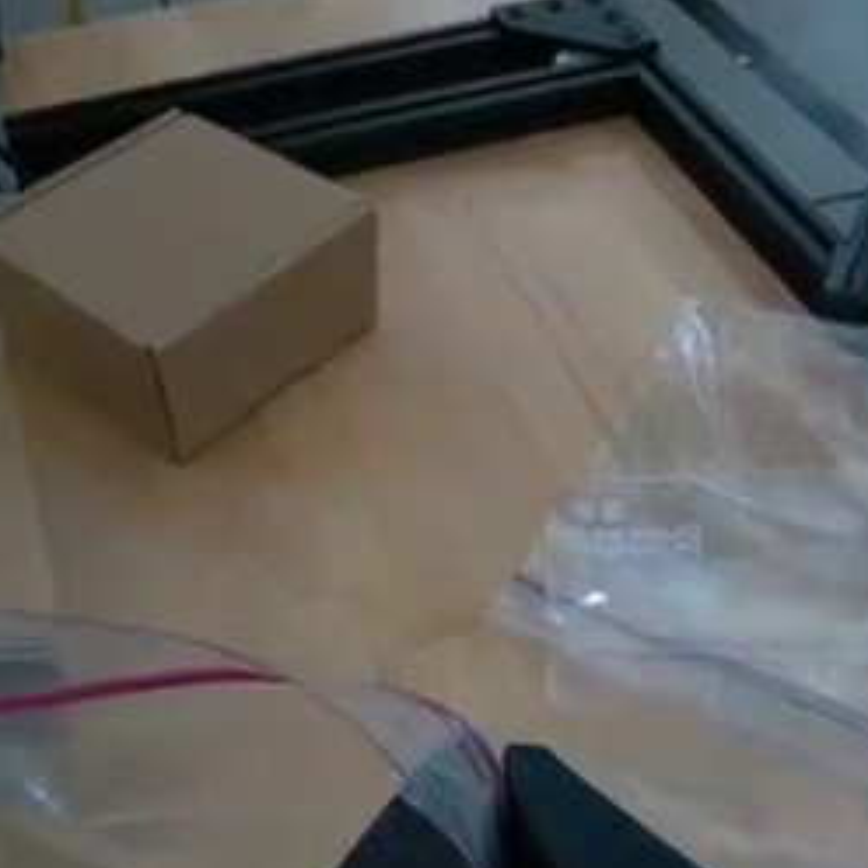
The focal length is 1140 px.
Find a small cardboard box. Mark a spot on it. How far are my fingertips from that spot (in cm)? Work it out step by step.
Where the fingertips would meet: pixel (483, 793), depth ≈ 10.9 cm
Small cardboard box: pixel (180, 274), depth ≈ 38.5 cm
Ahead = object depth - fingertip depth = 38.5 - 10.9 = 27.6 cm
Right of the fingertips ≈ -7.6 cm
Down from the fingertips ≈ -12.8 cm
Distance = sqrt(ahead^2 + right^2 + down^2) = sqrt(27.6^2 + (-7.6)^2 + (-12.8)^2) = 31.4 cm
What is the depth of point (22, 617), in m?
0.351
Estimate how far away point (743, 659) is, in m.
0.341
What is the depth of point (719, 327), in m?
0.425
